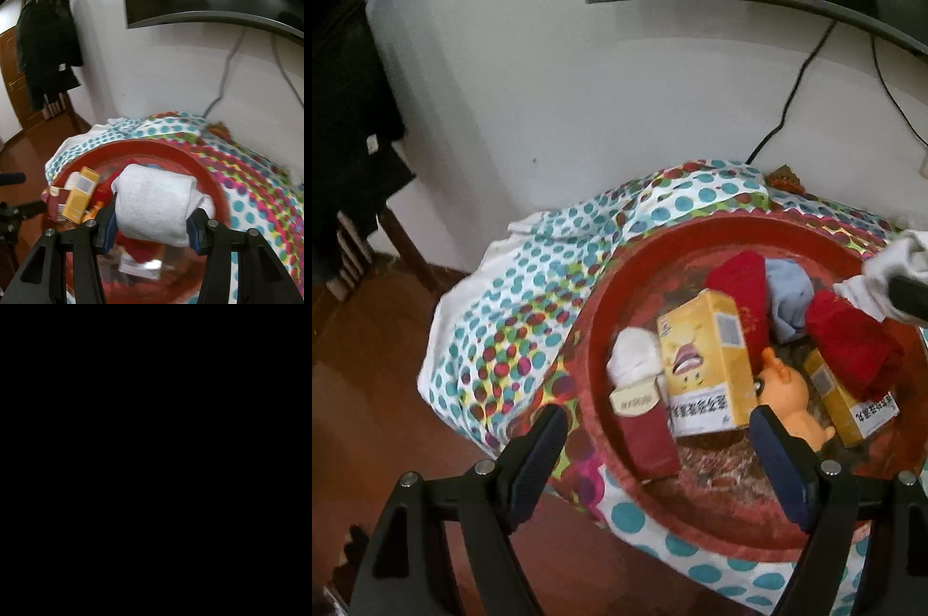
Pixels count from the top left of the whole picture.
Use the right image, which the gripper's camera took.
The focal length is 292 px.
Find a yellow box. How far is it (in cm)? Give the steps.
Position in the image: (704, 365)
Edge pixels: (695, 297), (716, 432)
Apparent span = sqrt((716 - 695)**2 + (432 - 297)**2) = 137 px
True span ~ 8.4 cm
Distance from the camera = focal length * true span / apparent span = 292 * 8.4 / 137 = 17.9 cm
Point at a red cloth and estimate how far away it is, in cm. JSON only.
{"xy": [854, 351], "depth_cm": 16.5}
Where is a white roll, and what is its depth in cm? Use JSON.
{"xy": [636, 356], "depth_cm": 20.6}
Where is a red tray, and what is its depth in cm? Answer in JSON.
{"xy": [757, 228], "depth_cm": 30.0}
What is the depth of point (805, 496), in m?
0.062
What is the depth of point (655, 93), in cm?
35.2
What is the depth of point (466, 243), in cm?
87.0
